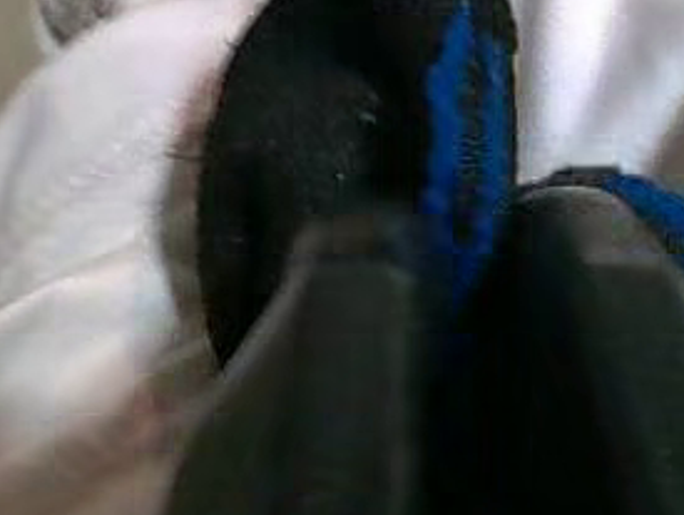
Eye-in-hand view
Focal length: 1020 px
Question: Is point (x=652, y=200) more distant from the camera than 7 centimetres? Return a boolean.
Answer: true

Question: I'd like the distance from the camera to point (x=160, y=138). Roughly is fine. Write numbers in words.
Answer: fifteen centimetres

Question: Depth estimate for point (x=314, y=259), please. Roughly is fine. Write numbers in words.
Answer: eight centimetres

